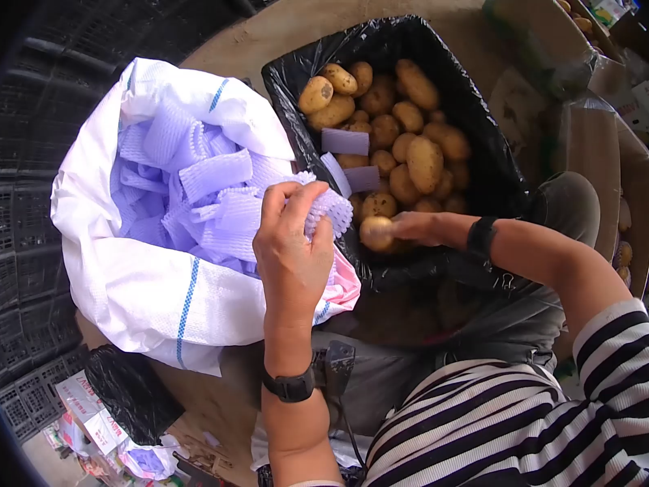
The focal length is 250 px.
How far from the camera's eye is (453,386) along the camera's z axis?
229 mm

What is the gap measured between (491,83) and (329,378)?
0.94 meters

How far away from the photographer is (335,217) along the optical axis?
0.26 metres

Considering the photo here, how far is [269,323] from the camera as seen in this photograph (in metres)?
0.22

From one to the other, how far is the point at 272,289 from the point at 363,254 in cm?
25.5

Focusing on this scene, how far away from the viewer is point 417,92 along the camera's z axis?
1.410ft

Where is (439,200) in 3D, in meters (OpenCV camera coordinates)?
(0.234, -0.090, 0.465)

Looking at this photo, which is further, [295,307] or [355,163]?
[355,163]

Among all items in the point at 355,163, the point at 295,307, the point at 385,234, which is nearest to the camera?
the point at 295,307

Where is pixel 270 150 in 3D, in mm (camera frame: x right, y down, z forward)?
(-84, -142, 358)

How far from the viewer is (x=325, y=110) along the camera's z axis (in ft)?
1.51

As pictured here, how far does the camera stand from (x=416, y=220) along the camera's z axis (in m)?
0.35

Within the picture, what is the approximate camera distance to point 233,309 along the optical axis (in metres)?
0.27

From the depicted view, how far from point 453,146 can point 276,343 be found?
443 millimetres

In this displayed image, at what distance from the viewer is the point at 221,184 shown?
0.33m

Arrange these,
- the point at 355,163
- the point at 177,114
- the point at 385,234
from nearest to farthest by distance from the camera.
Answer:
the point at 177,114 → the point at 385,234 → the point at 355,163

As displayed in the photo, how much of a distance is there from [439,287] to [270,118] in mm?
563

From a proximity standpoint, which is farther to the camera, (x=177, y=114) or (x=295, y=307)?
(x=177, y=114)

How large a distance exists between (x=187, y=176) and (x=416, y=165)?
371mm

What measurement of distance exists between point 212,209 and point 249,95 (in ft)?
0.56

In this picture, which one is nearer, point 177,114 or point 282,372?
point 282,372

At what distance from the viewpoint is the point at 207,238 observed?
0.31 m

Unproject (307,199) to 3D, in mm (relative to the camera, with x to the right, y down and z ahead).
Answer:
(-14, -37, 206)
